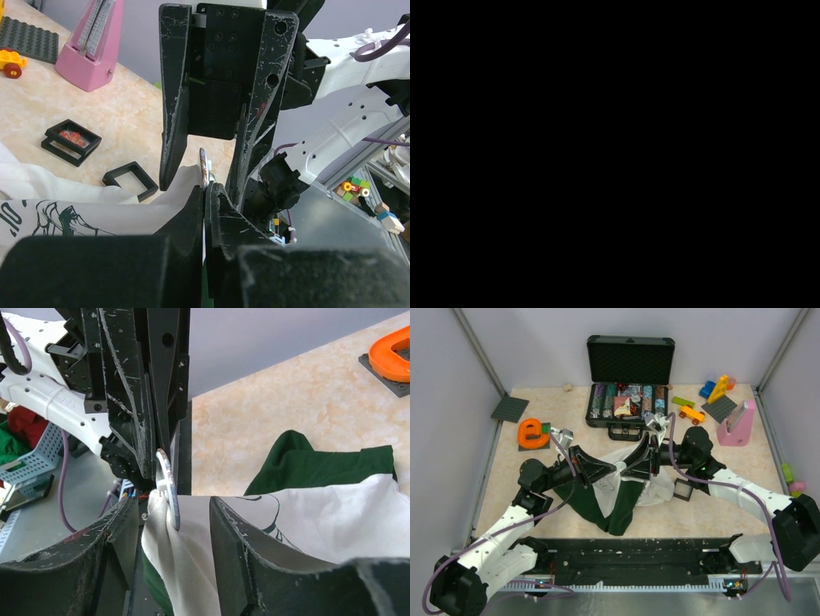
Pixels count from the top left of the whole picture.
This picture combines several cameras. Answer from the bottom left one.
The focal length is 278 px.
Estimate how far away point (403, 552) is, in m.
0.307
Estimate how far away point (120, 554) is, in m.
0.103
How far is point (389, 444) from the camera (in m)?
0.359
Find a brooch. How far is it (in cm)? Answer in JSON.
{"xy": [167, 482], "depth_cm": 13.9}
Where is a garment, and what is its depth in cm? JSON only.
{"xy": [318, 520], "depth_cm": 34.9}
